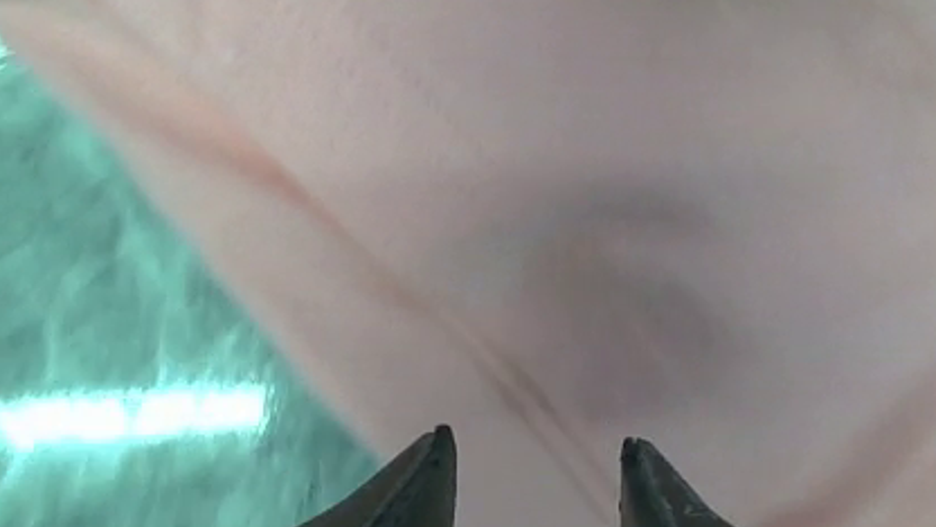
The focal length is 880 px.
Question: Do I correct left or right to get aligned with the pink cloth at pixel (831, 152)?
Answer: Right.

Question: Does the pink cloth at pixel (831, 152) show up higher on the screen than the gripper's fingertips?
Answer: Yes.

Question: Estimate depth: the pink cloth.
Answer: 18.4 cm.

